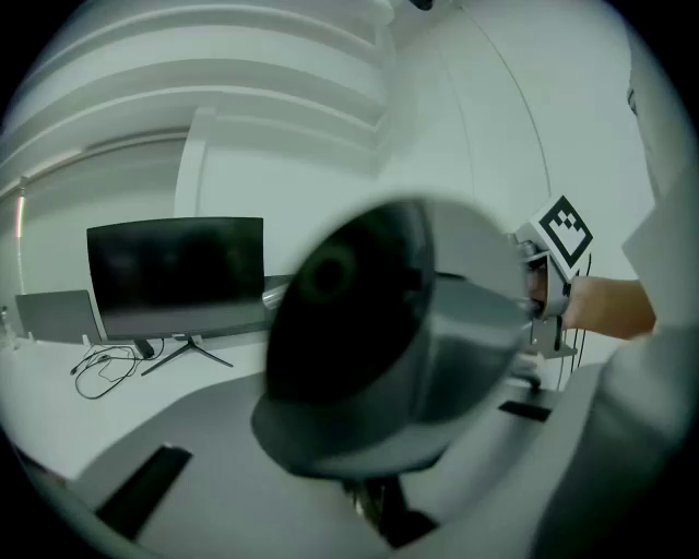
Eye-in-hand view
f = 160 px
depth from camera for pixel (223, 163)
about 492 mm
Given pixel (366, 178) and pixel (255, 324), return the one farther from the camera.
pixel (366, 178)
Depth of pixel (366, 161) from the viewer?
about 856 mm
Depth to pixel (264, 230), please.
about 641 mm
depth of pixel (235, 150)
about 504 mm
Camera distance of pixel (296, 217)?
about 706 mm
